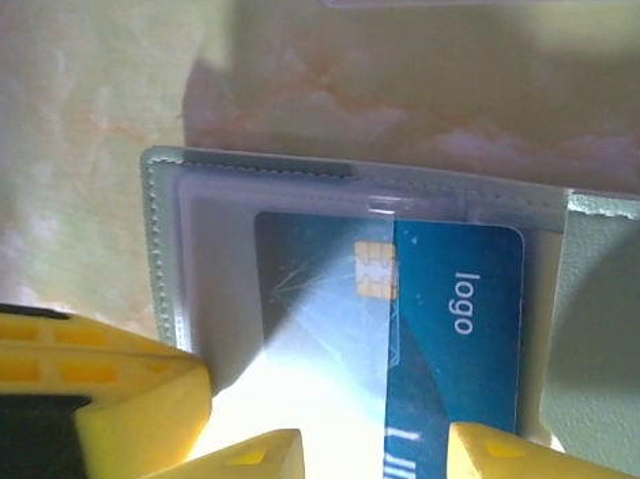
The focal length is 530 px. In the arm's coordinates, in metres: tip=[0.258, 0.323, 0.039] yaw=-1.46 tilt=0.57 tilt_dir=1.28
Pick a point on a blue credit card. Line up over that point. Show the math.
Blue credit card: at (465, 327)
Where the gripper would land: (412, 413)
Offset right in the image ≈ 0.010 m
Offset up in the image ≈ 0.020 m
Image right, in the arm's axes = (cos(yaw), sin(yaw)) = (cos(-1.46), sin(-1.46)) = (0.111, -0.994)
Image up, in the arm's axes = (-sin(yaw), cos(yaw)) = (0.994, 0.111)
Move = offset right · image right + offset up · image up = 0.010 · (0.111, -0.994) + 0.020 · (0.994, 0.111) = (0.021, -0.008) m
New position = tip + move = (0.258, 0.323) + (0.021, -0.008) = (0.279, 0.315) m
Length of the move = √(0.021² + (-0.008)²) = 0.022 m
Lined up before the move (within 0.02 m)? 0.022 ≥ 0.02, so no
